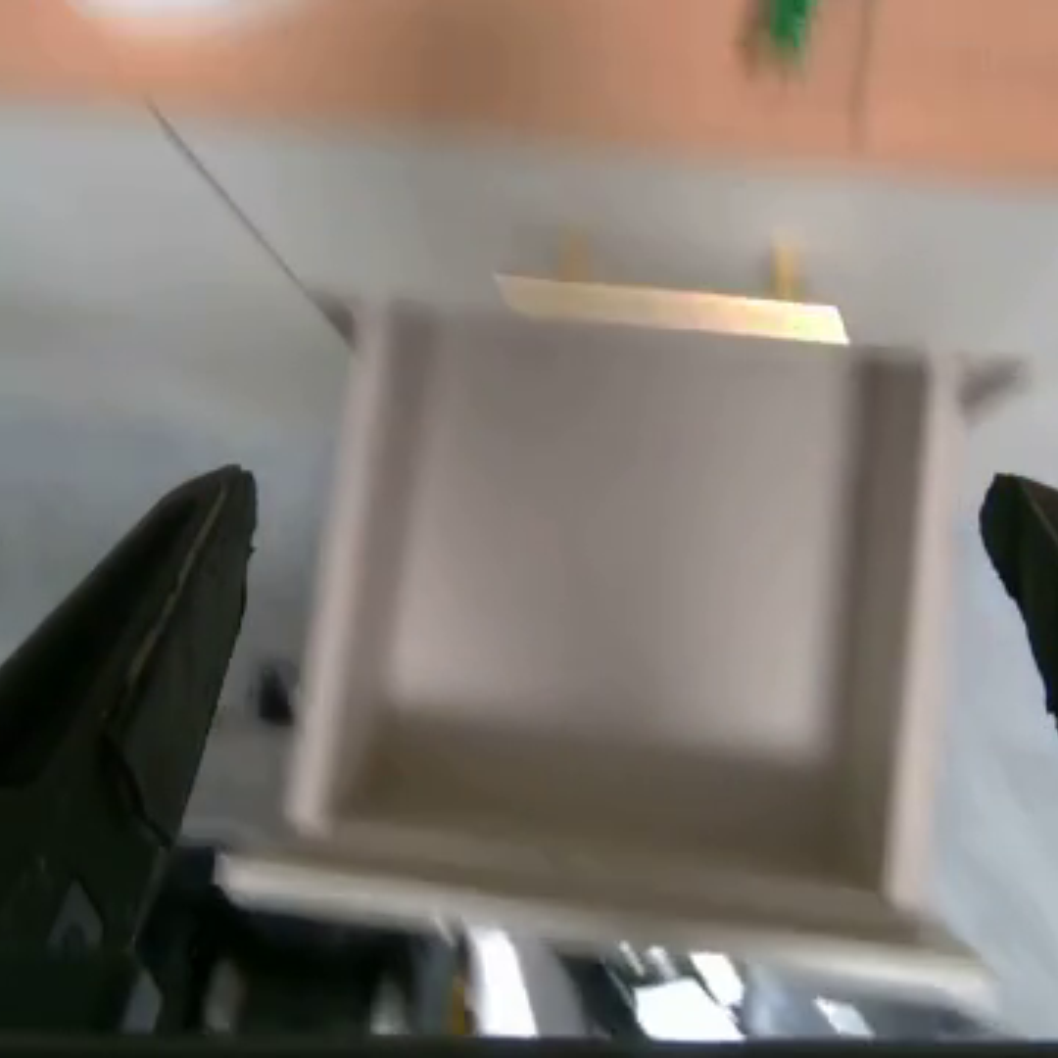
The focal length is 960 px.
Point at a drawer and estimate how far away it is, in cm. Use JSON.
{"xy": [627, 662], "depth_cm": 66.2}
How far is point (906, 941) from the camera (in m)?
0.469
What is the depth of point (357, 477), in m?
0.597
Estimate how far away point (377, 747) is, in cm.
64.3
